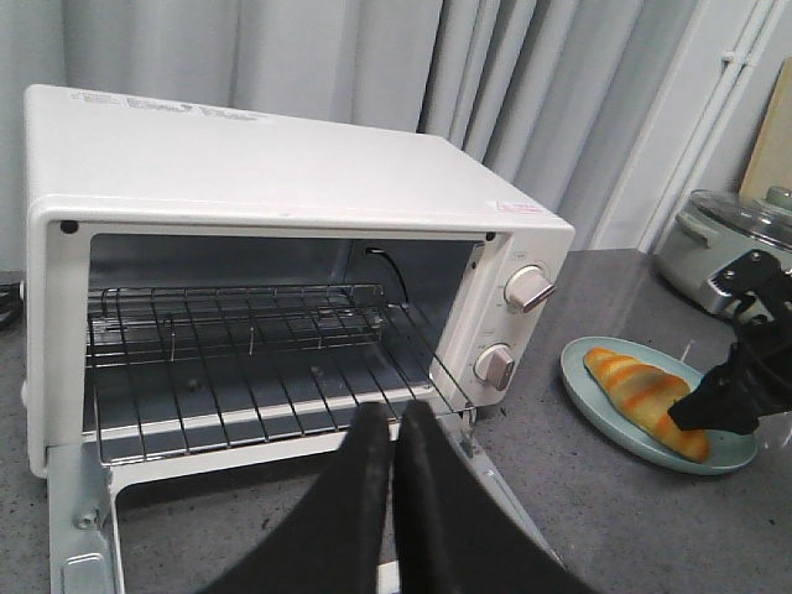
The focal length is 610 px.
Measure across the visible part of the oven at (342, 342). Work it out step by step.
Actual size ~ 34.9 cm
Edges: (28, 339), (525, 345)
Apparent size = sqrt((525 - 28)**2 + (345 - 339)**2) = 497 px
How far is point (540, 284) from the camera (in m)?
0.452
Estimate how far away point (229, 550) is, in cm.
37.8
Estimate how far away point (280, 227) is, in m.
0.342
